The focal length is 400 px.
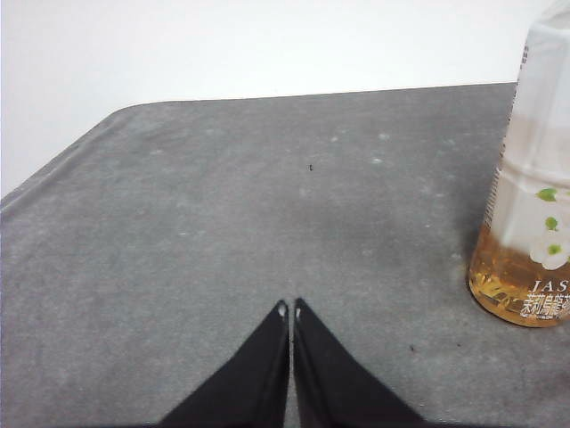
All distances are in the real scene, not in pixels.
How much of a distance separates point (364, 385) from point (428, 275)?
0.243 metres

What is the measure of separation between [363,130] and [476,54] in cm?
24.5

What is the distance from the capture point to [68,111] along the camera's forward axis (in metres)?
0.713

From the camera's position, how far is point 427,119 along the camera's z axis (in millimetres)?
552

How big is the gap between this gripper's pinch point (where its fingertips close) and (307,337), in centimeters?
2.7

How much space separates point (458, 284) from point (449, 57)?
464 mm

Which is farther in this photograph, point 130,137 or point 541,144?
point 130,137

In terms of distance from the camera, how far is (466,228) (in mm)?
345

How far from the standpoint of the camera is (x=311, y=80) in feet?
2.164

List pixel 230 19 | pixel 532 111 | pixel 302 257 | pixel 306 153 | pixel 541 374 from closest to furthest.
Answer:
pixel 532 111 < pixel 541 374 < pixel 302 257 < pixel 306 153 < pixel 230 19

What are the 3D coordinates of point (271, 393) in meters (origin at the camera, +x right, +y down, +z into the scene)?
(-0.004, 0.038, 0.086)

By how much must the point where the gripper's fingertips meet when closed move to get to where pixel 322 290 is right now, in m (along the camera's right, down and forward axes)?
(0.022, 0.026, 0.174)

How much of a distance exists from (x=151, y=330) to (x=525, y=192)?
0.245 meters

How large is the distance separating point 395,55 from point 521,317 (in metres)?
0.492

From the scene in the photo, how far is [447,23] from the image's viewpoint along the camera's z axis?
0.602 metres

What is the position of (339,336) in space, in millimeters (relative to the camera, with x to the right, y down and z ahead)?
(31, 78, 261)

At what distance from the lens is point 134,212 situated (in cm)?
40.7

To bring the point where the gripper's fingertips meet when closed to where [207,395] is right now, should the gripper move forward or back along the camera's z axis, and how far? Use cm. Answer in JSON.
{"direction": "back", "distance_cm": 4.9}

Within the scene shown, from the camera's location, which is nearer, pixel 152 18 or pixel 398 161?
pixel 398 161

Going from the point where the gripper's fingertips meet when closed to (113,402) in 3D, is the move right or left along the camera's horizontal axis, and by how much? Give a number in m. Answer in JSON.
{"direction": "left", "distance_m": 0.103}

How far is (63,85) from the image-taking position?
0.688 m

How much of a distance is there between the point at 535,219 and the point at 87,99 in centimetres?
71.1

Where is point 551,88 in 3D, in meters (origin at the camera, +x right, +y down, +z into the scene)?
(0.119, -0.058, 0.187)

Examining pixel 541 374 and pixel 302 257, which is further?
pixel 302 257

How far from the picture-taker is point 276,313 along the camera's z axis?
0.359ft

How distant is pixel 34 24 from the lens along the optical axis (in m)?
0.636

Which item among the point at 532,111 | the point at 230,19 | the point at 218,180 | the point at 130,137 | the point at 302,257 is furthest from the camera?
the point at 230,19
